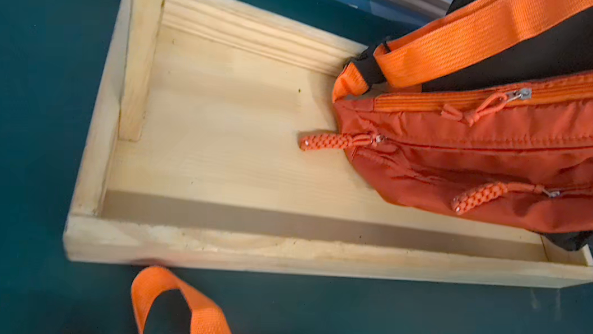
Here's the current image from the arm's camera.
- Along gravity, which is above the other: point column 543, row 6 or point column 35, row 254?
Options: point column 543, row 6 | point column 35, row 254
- point column 543, row 6
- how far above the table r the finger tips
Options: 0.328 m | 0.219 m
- 0.219 m
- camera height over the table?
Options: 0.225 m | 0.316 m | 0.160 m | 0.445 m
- 0.316 m
